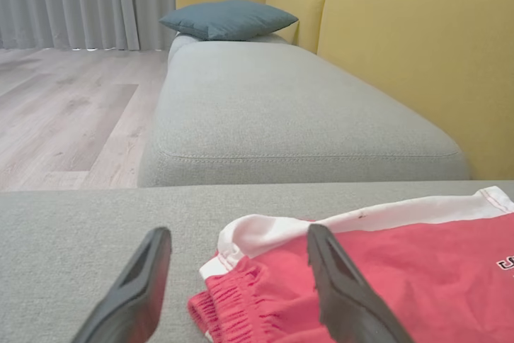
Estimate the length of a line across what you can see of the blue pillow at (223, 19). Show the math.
Physical size ≈ 65.3 cm
Edge pixels: (161, 19), (297, 19)
Apparent size = 297 − 161 = 136 px
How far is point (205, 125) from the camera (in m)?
0.574
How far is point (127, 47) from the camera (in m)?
3.342
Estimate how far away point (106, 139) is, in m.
1.410
